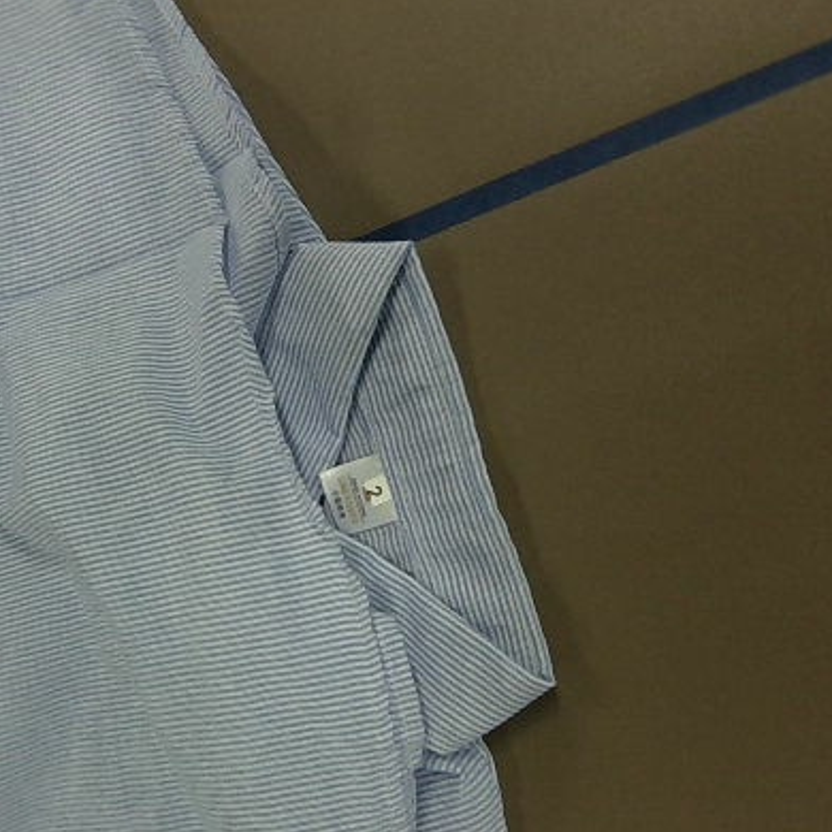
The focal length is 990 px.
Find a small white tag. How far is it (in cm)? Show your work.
Position in the image: (359, 498)
Edges: (349, 464), (367, 527)
Size in the image = √((367 − 349)² + (527 − 464)²) = 66 px
Actual size ≈ 2.5 cm
Depth = focal length × actual size / size in the image = 990 × 2.5 / 66 = 37.5 cm
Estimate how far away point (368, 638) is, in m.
0.327
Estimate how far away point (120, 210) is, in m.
0.398
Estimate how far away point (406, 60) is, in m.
0.359
